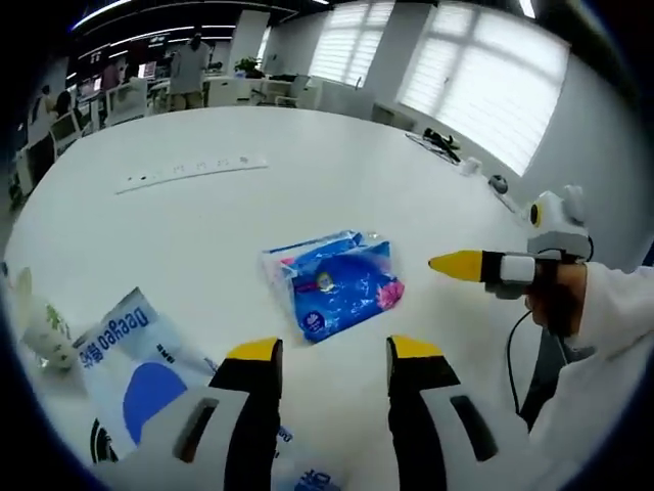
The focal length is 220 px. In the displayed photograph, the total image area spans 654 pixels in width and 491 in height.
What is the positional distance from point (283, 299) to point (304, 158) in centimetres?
33.3

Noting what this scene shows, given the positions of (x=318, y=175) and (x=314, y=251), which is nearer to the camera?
(x=314, y=251)

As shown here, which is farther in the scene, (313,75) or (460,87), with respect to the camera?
(313,75)

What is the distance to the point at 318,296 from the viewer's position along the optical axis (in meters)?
0.198

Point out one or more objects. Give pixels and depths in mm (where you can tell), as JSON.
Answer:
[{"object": "long white strip", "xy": [189, 172], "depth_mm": 292}, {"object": "white table", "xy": [308, 174], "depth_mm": 381}, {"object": "blue tissue pack", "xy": [332, 286], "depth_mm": 211}, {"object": "paper cup", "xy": [36, 325]}]

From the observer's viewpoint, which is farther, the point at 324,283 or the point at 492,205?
the point at 492,205

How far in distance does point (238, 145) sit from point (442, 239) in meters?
0.459

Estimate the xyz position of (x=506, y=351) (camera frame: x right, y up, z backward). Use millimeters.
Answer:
(252, -157, -211)

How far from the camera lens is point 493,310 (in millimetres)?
266

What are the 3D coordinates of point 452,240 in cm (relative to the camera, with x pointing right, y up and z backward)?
(22.5, 0.6, -37.0)

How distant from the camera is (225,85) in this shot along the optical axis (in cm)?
199.8

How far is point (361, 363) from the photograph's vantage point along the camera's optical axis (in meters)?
0.170

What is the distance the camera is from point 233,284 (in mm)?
189

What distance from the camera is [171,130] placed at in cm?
40.5

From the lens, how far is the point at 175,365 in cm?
11.1

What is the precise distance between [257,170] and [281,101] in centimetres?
260.7

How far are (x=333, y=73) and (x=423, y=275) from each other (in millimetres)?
3962

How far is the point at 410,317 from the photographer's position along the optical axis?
0.220 m
